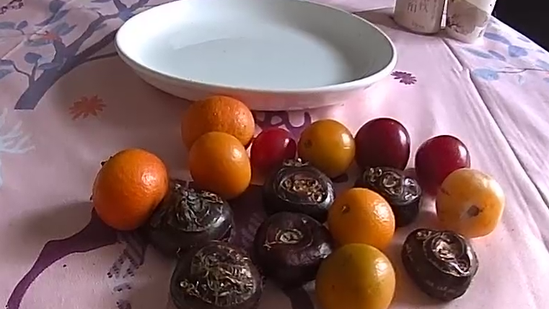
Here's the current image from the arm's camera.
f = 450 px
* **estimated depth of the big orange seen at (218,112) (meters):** 0.27
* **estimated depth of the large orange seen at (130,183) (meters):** 0.23
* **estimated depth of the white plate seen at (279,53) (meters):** 0.41
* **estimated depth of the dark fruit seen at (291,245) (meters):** 0.22
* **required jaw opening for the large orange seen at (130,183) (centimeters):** 4
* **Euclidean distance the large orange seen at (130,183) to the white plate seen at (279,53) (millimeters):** 256
